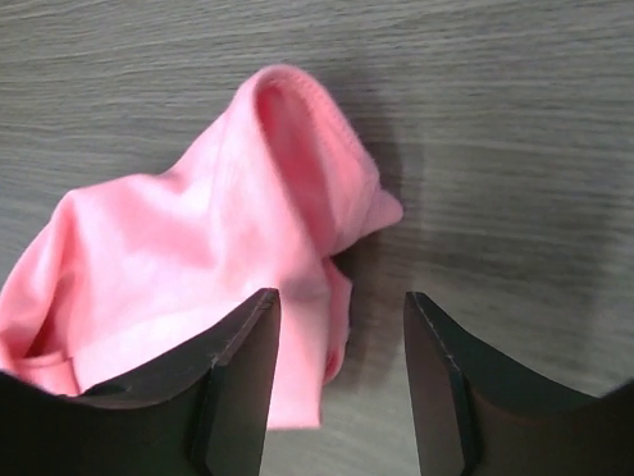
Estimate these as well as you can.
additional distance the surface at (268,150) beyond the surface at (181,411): 3 inches
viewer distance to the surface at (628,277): 5 inches
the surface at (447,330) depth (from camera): 4 inches
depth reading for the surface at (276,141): 6 inches
